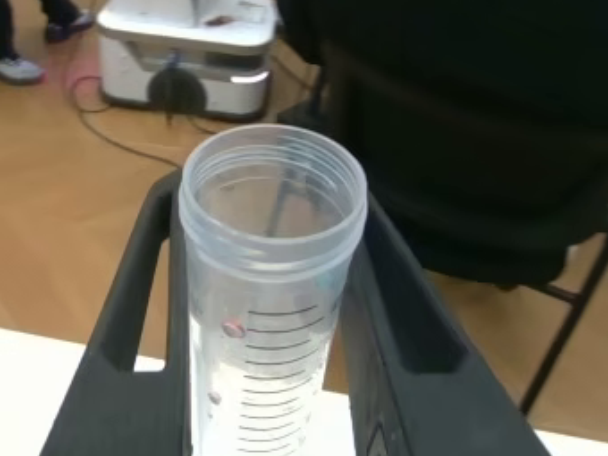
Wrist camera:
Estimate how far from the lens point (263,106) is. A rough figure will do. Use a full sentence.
The distance between the lens and point (263,106) is 2.0 meters.
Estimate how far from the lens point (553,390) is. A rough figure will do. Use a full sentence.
The distance between the lens and point (553,390) is 1.4 meters.
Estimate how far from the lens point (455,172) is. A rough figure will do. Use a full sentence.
The distance between the lens and point (455,172) is 0.8 meters.
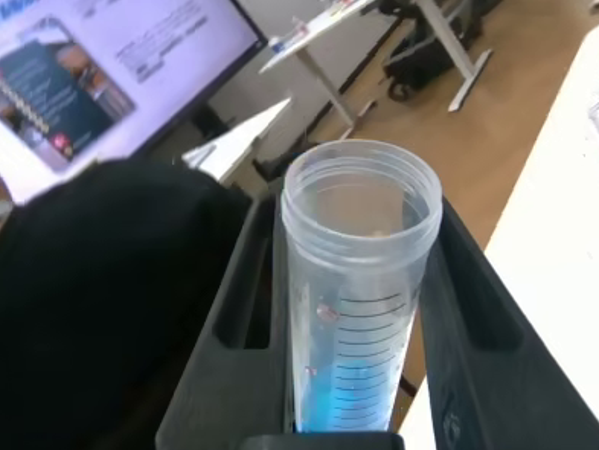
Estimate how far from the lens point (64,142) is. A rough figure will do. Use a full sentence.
The distance between the lens and point (64,142) is 2.6 meters.
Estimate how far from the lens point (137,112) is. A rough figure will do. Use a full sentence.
The distance between the lens and point (137,112) is 2.8 meters.
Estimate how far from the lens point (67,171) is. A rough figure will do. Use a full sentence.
The distance between the lens and point (67,171) is 2.6 meters.
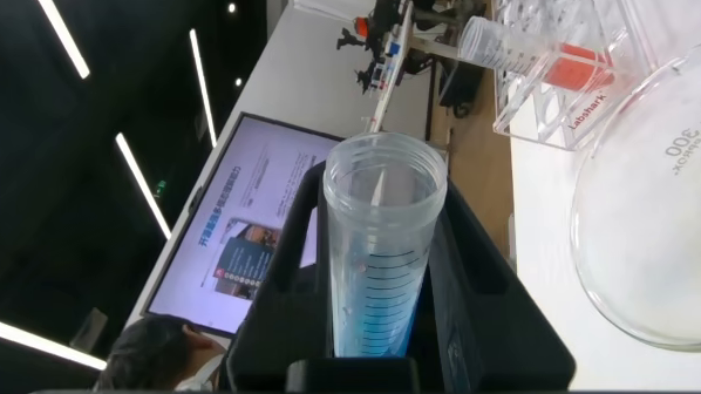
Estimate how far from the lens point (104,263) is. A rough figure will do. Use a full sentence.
The distance between the lens and point (104,263) is 4.6 meters.
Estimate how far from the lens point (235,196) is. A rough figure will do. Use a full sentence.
The distance between the lens and point (235,196) is 3.1 meters.
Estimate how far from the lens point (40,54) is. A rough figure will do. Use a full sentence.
The distance between the lens and point (40,54) is 3.2 meters.
